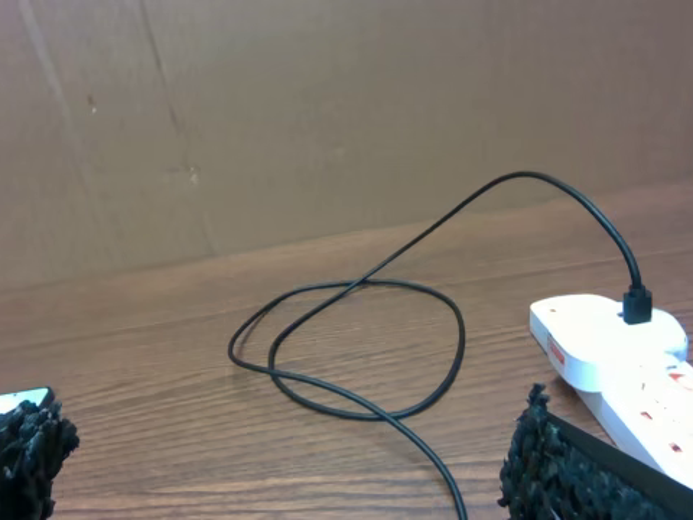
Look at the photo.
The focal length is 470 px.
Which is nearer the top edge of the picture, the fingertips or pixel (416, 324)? pixel (416, 324)
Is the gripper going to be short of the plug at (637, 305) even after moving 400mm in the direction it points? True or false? false
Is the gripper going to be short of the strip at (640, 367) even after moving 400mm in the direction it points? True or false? false
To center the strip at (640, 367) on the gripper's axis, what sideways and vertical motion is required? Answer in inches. right 8.0in; down 3.9in
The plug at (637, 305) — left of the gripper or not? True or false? false
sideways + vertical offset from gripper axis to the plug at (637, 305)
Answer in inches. right 8.1in; down 2.7in
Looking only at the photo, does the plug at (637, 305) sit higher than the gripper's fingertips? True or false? true
